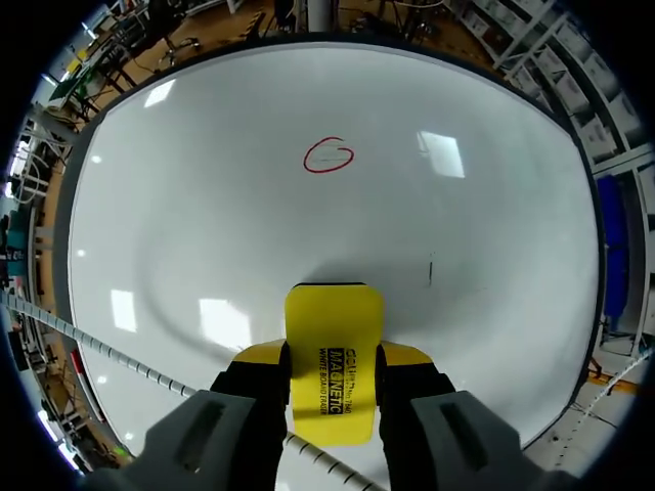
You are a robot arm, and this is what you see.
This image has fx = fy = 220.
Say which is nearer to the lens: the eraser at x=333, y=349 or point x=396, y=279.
Looking at the eraser at x=333, y=349 and point x=396, y=279, what sits nearer the lens is the eraser at x=333, y=349.
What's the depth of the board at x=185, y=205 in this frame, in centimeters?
From the viewpoint of this photo, the board at x=185, y=205 is 14 cm away.
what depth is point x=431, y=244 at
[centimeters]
Point x=431, y=244 lies at roughly 14 cm from the camera.
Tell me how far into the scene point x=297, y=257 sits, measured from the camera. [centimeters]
The z-distance from the camera to point x=297, y=257 is 14 cm.
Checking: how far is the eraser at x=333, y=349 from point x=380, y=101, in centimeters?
Measured point to point, the eraser at x=333, y=349 and point x=380, y=101 are 19 cm apart.
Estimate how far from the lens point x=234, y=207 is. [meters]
Point x=234, y=207 sits 0.14 m from the camera.
